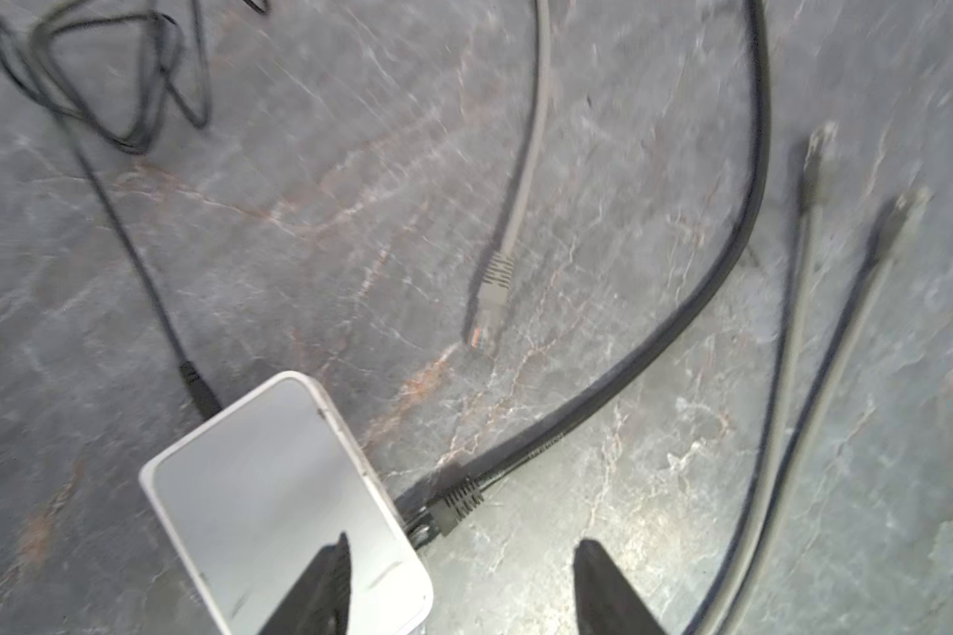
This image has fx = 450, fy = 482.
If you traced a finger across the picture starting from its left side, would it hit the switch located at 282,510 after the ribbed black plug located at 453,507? no
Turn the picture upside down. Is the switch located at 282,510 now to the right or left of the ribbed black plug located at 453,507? right
